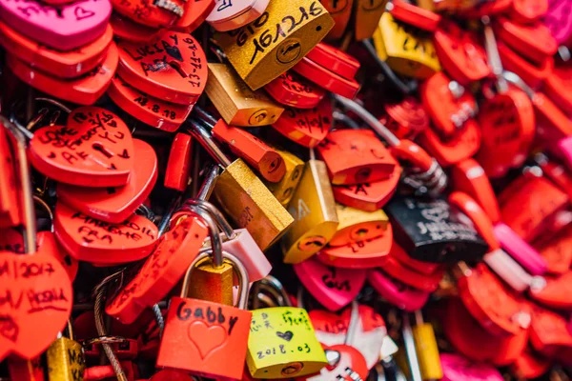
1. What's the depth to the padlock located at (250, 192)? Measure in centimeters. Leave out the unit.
36.4
